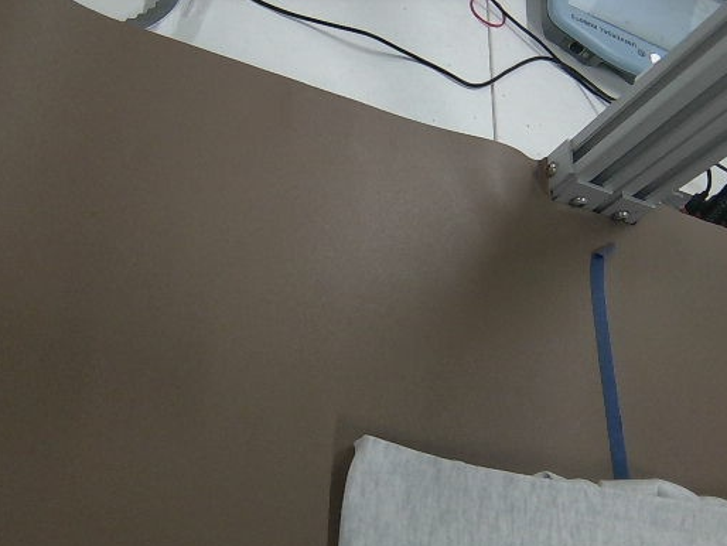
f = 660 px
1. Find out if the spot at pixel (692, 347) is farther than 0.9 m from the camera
no
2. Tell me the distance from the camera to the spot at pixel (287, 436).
0.280 m
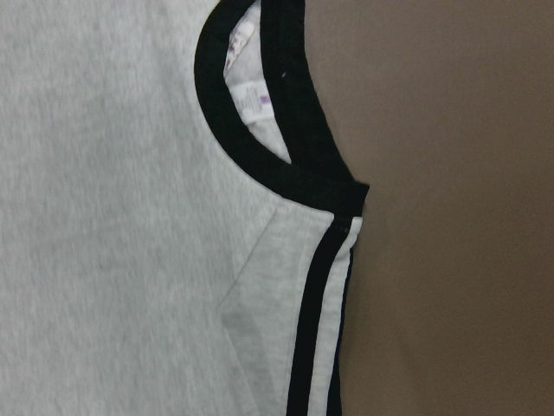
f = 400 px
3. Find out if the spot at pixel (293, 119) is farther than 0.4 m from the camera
no
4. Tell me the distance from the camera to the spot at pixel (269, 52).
0.252 m
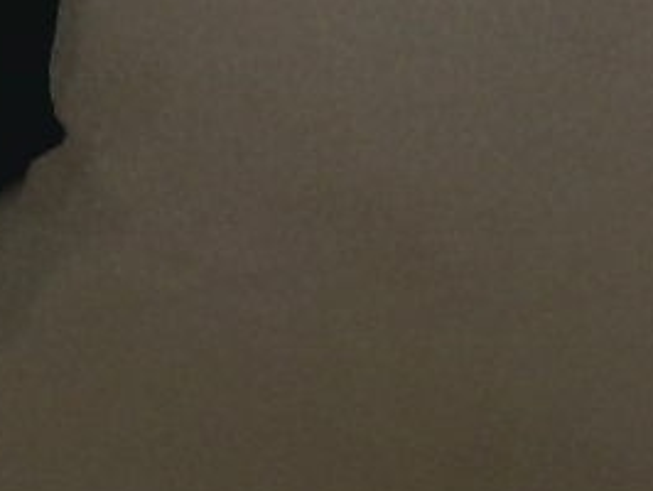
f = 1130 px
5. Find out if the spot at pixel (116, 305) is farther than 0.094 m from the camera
yes
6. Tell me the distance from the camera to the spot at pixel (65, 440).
0.180 m
